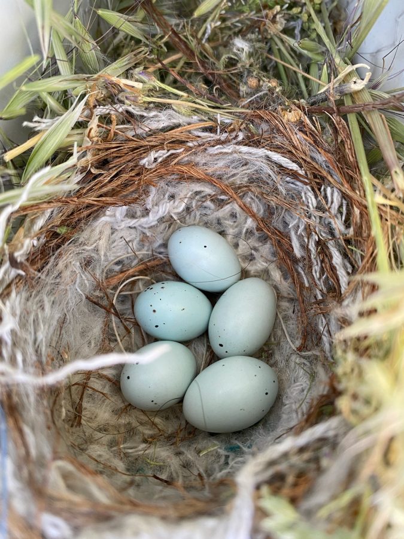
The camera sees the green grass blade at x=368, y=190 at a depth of 0.118 m.
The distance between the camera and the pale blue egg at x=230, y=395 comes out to 0.125 m.
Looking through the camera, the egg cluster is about 0.132 m away.
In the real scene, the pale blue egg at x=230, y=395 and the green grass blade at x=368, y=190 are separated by 0.044 m, point to point.
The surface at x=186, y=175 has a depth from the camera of 0.136 m.
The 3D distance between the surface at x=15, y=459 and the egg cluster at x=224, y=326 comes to 0.048 m.
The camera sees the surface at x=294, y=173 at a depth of 0.133 m.
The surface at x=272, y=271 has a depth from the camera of 0.141 m.
